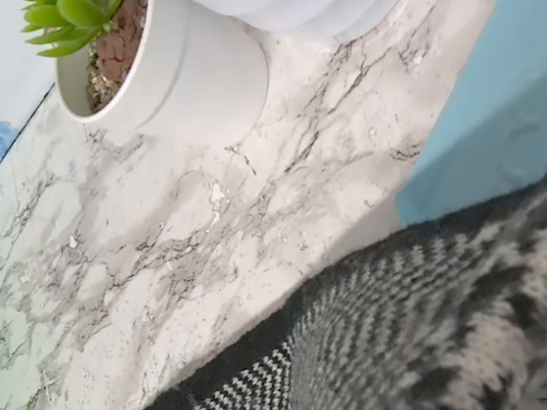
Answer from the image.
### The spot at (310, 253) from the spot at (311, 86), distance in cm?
They're about 9.0 centimetres apart.

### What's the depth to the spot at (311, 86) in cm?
The spot at (311, 86) sits about 33.2 centimetres away.

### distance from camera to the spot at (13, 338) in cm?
The camera is 54.6 centimetres from the spot at (13, 338).

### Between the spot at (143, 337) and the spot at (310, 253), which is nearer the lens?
I'd say the spot at (310, 253).

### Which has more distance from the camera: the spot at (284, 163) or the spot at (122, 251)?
The spot at (122, 251) lies farther out.

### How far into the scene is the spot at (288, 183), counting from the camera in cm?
It's roughly 33.1 centimetres from the lens.

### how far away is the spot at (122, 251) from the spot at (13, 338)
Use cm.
That's roughly 18.0 centimetres.

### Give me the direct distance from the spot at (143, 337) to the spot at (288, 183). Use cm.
roughly 15.9 centimetres

